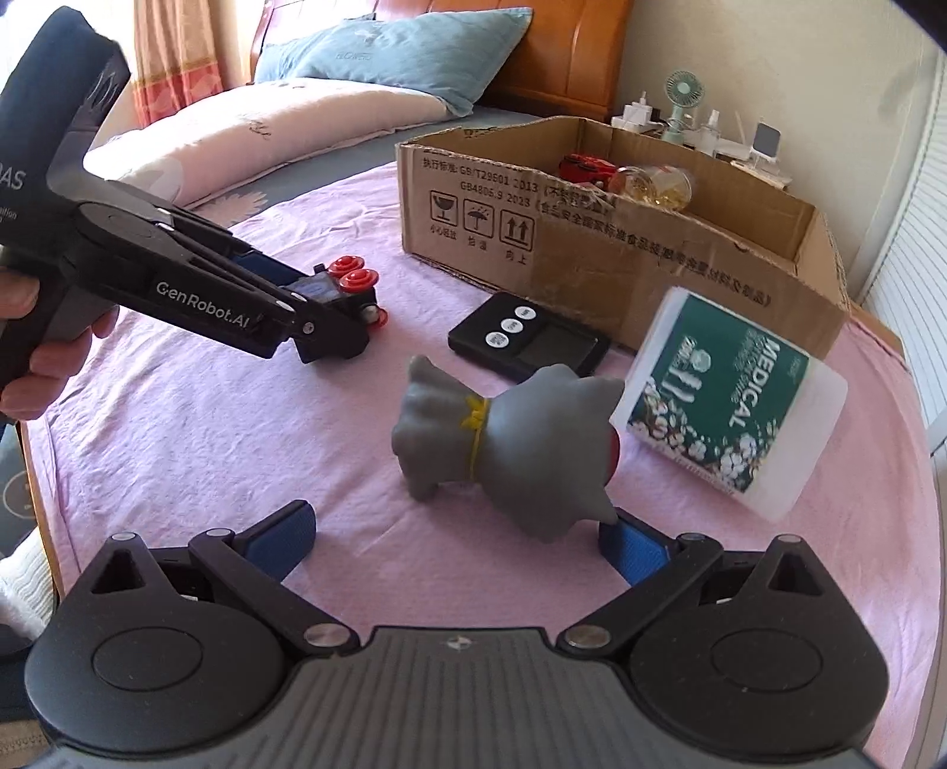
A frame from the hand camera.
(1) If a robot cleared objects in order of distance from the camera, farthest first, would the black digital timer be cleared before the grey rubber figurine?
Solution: yes
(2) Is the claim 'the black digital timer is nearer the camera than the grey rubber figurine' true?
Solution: no
